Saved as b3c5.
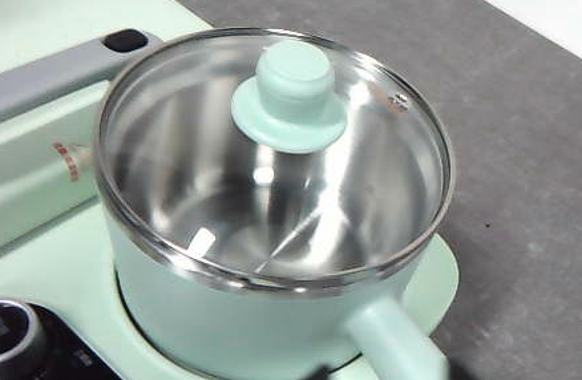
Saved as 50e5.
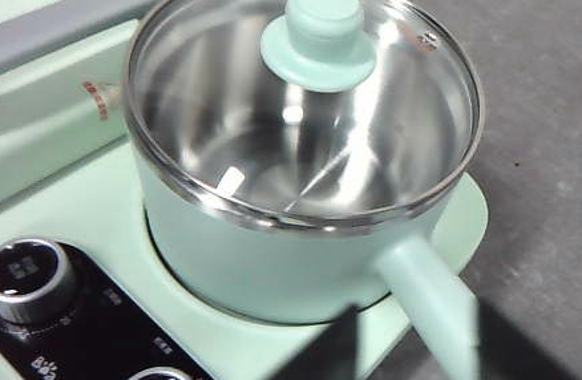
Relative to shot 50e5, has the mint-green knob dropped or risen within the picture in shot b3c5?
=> dropped
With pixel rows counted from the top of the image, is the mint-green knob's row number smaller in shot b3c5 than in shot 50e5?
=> no
